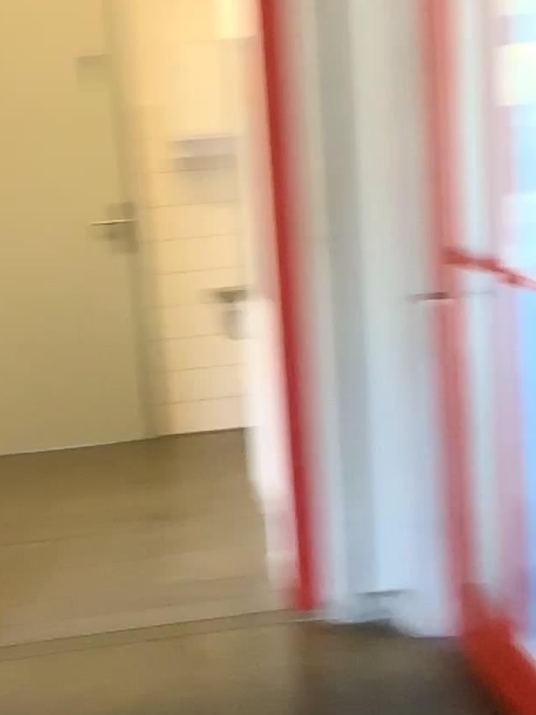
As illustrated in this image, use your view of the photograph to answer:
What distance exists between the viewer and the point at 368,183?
12.2 ft

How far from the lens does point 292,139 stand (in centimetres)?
376

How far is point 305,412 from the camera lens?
3.90 meters

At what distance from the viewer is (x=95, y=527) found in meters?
4.97

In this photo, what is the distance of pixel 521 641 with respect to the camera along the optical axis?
320 cm

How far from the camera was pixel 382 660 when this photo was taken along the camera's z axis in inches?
145

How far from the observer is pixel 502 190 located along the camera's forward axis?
10.5ft

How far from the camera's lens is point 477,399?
345cm

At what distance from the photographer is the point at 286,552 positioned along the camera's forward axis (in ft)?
13.4
